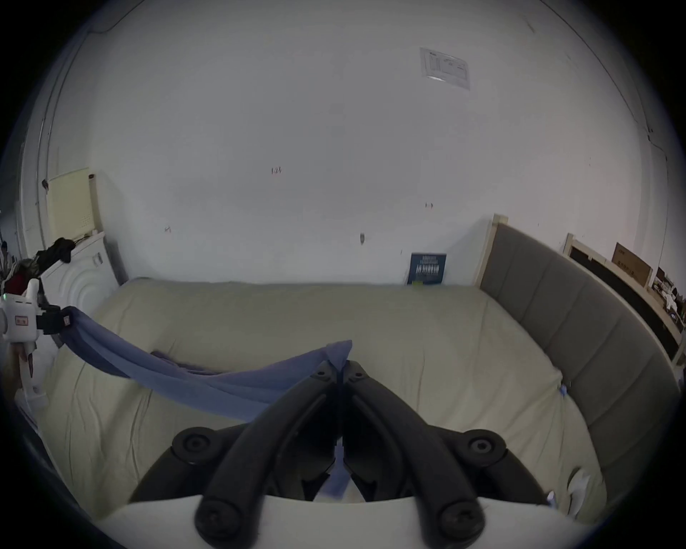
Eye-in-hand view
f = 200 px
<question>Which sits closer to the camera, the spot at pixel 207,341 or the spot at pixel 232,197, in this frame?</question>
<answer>spot at pixel 207,341</answer>
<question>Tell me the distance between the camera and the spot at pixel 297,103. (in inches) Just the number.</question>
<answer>22.1</answer>
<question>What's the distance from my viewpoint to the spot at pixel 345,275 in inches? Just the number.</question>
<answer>35.1</answer>
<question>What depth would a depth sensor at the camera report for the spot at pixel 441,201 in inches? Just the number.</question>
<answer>29.2</answer>
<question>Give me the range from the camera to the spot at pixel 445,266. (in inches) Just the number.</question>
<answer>34.5</answer>
